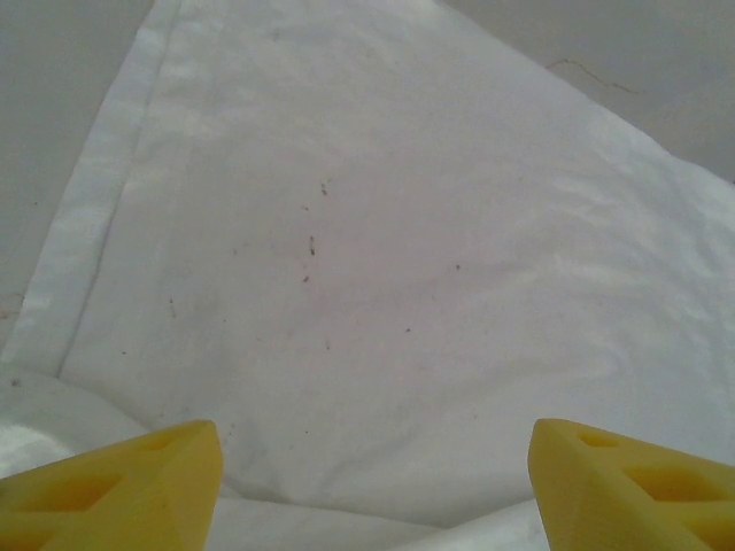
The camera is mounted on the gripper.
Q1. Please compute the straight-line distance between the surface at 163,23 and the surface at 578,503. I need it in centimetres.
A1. 23.9 centimetres

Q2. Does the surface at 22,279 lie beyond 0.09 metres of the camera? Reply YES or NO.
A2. YES

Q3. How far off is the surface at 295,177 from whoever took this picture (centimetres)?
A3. 21.7 centimetres

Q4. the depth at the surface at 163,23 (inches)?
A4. 8.1 inches

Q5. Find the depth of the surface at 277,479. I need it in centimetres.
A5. 19.4 centimetres

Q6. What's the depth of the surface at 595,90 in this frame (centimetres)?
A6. 30.7 centimetres

